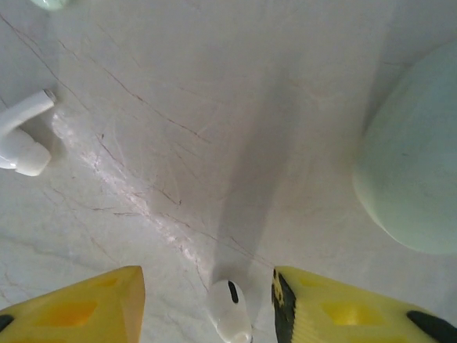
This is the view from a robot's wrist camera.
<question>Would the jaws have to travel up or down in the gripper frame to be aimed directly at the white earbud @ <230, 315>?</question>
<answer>Down.</answer>
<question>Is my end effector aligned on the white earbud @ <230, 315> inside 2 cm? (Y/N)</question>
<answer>N.</answer>
